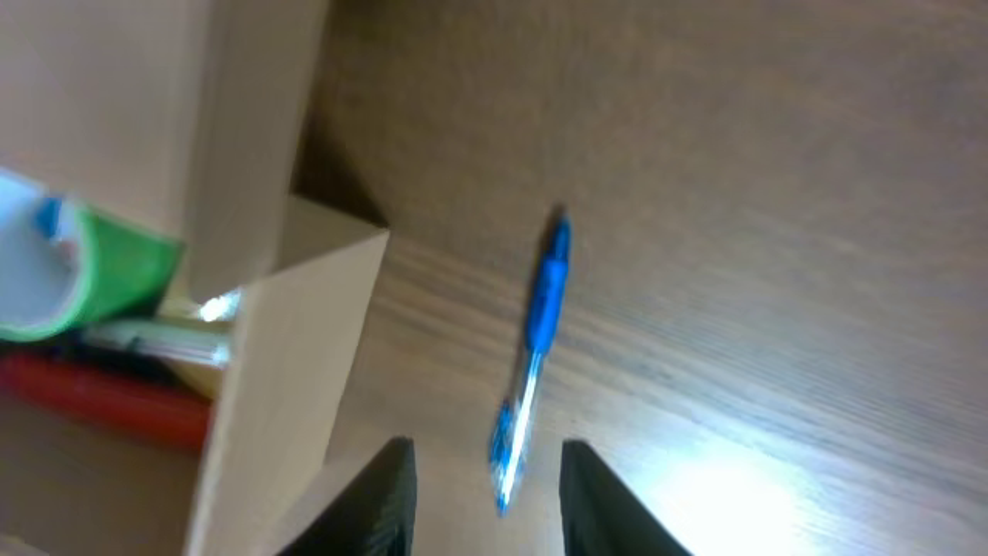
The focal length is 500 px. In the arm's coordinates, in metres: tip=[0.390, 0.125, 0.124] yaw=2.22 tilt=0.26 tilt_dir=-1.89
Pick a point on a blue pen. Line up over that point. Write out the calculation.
Blue pen: pixel (541, 315)
Going straight down, the gripper lands at: (534, 297)
Offset right in the image: about 0.003 m
Offset up in the image: about -0.007 m
Image right, in the arm's axes = (cos(yaw), sin(yaw)) = (cos(2.22), sin(2.22)) = (-0.605, 0.797)
Image up, in the arm's axes = (-sin(yaw), cos(yaw)) = (-0.797, -0.605)
Move = offset right * image right + offset up * image up = 0.003 * (-0.605, 0.797) + (-0.007) * (-0.797, -0.605) = (0.004, 0.007) m
Goal = tip + move = (0.390, 0.125) + (0.004, 0.007) = (0.394, 0.132) m
Distance to move = sqrt(0.004^2 + 0.007^2) = 0.008 m
Lined up to begin with (within 0.02 m)? 0.008 < 0.02, so yes
